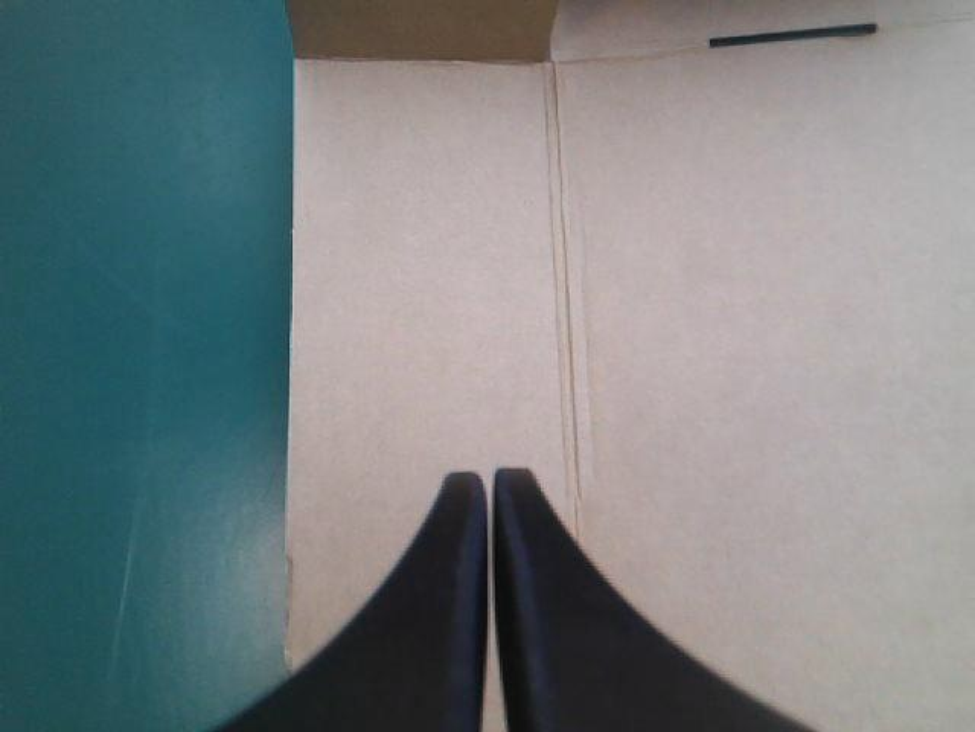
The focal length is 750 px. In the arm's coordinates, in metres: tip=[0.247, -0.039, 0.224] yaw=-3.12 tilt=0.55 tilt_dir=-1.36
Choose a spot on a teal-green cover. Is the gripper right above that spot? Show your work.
Teal-green cover: pixel (147, 107)
Spot straight below the gripper: (535, 488)
Offset right in the picture ~ -0.151 m
Offset up in the picture ~ 0.154 m
Picture right, in the arm's axes = (cos(yaw), sin(yaw)) = (cos(-3.12), sin(-3.12)) = (-1.000, -0.022)
Picture up, in the arm's axes = (-sin(yaw), cos(yaw)) = (0.022, -1.000)
Move = offset right * picture right + offset up * picture up = -0.151 * (-1.000, -0.022) + 0.154 * (0.022, -1.000) = (0.154, -0.151) m
Goal = tip + move = (0.247, -0.039) + (0.154, -0.151) = (0.401, -0.190) m
Distance to move = sqrt(0.154**2 + (-0.151)**2) = 0.216 m
Lined up (within 0.02 m)? 0.216 >= 0.02, so no
